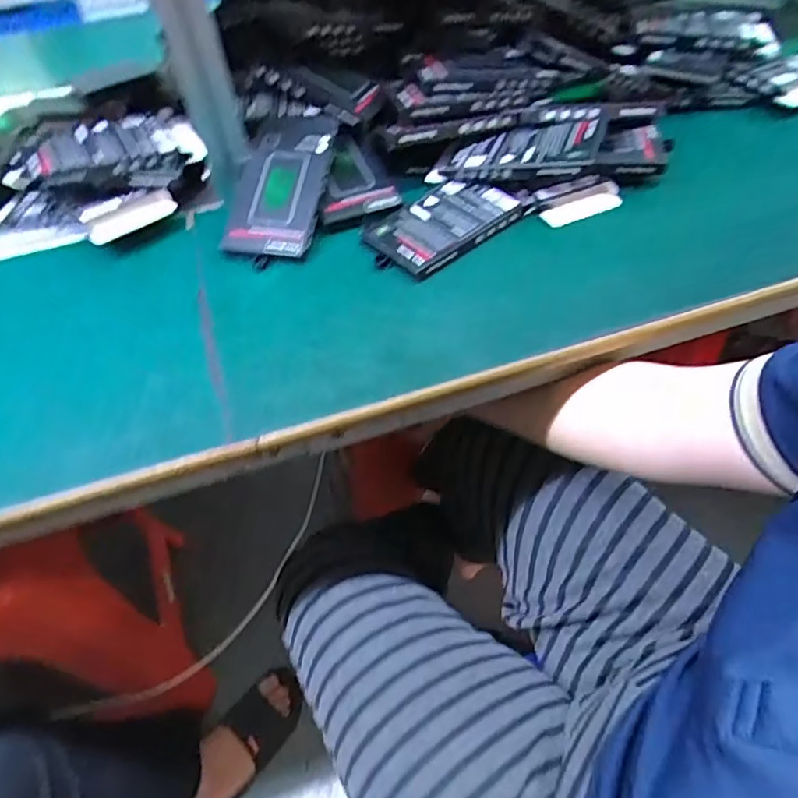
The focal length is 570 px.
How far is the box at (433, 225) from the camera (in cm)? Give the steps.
Edges: (362, 241), (524, 204)
Physical size ~ 15.0 cm
Size in the image = sqrt((524 - 362)**2 + (241 - 204)**2) = 166 px
Depth = focal length * physical size / size in the image = 570 * 15.0 / 166 = 51.5 cm
